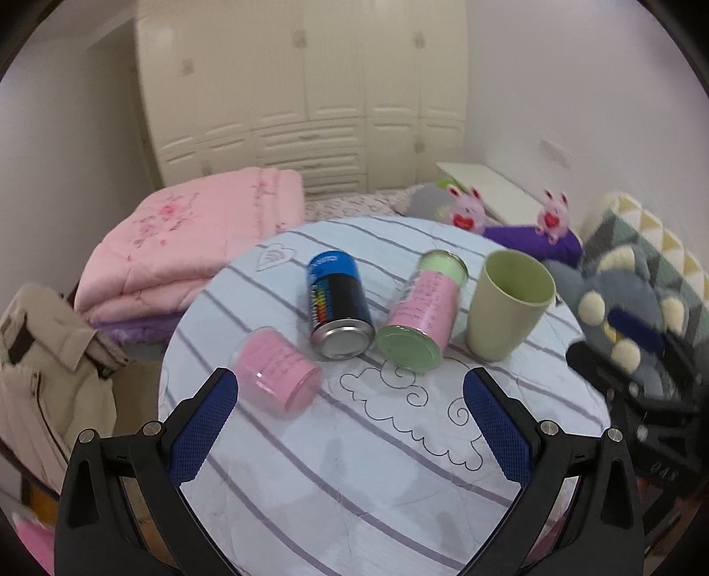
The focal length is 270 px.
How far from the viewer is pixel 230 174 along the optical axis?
1.282 m

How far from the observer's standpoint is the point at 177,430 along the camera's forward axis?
0.063m

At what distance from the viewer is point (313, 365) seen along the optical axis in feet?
0.734

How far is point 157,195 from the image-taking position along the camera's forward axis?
3.772ft

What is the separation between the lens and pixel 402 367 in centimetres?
26.4

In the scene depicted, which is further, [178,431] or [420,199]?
[420,199]

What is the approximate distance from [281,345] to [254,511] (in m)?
0.152

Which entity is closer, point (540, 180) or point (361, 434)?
point (361, 434)

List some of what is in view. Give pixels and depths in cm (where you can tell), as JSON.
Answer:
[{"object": "round table", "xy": [355, 479], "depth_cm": 18.4}, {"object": "beige jacket", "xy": [49, 381]}, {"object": "small pink cup", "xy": [277, 377], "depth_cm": 20.7}, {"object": "blue-black can", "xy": [337, 306], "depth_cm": 25.4}, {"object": "folded pink quilt", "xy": [186, 248], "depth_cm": 74.6}, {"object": "light green cup", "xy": [508, 306], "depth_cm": 20.0}]

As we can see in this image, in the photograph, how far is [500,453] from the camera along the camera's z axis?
69 mm

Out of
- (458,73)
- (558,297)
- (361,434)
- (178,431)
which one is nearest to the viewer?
(178,431)

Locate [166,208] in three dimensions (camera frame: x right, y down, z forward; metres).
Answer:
(-0.839, -0.387, 1.012)

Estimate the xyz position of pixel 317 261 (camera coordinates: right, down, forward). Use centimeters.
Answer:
(-3.5, -3.5, 30.8)

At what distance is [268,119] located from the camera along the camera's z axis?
1.518 metres

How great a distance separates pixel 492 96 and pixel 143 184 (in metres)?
3.679

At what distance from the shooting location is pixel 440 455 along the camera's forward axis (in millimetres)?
193

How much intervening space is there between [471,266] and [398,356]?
0.207 meters

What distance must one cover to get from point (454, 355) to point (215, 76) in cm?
202.7
